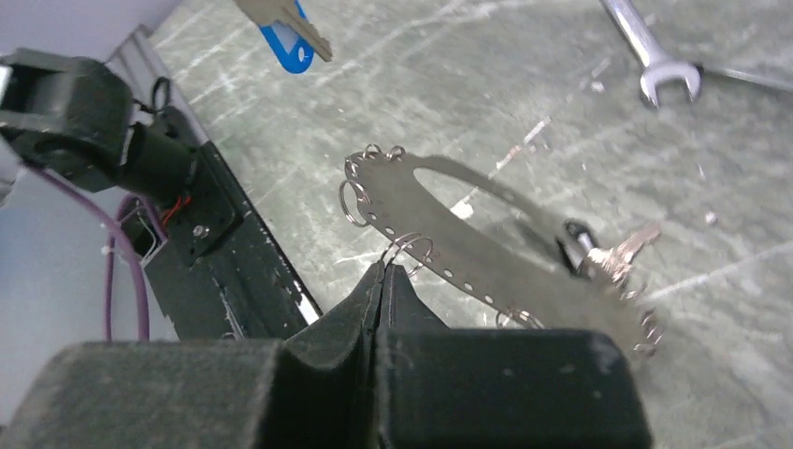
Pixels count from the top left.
Which of the side spanner or the blue tag is the shorter distance from the camera?

the blue tag

Not the pixel distance, the real one: how far is the blue tag near [287, 51] from the side spanner near [665, 69]? [cm] Round it. Spell it out.

twenty-four centimetres

